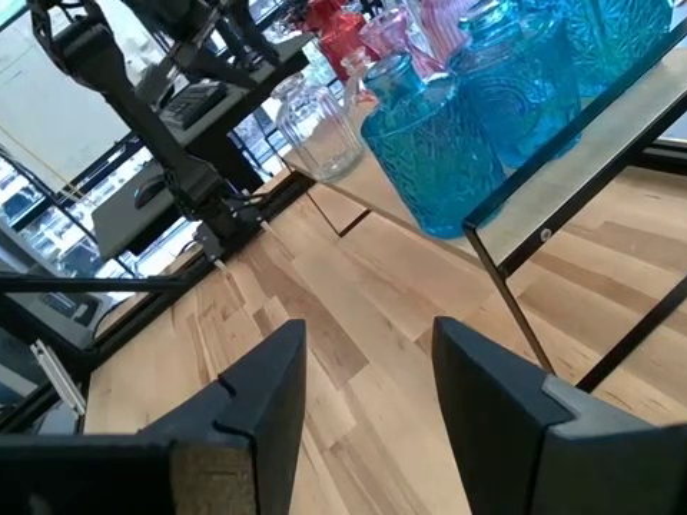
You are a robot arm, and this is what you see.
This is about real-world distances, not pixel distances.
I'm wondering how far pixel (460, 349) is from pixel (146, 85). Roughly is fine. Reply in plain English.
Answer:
Straight line: 42 centimetres.
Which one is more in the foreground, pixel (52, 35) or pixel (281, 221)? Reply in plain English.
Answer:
The nearer one is pixel (52, 35).
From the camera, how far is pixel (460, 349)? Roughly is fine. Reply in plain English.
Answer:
9 centimetres from the camera.
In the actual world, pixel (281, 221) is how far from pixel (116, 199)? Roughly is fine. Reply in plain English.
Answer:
Roughly 87 centimetres.
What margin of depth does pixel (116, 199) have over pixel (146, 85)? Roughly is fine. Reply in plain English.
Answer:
I'd say 102 centimetres.
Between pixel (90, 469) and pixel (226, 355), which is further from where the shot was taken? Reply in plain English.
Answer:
Pixel (226, 355) is farther.
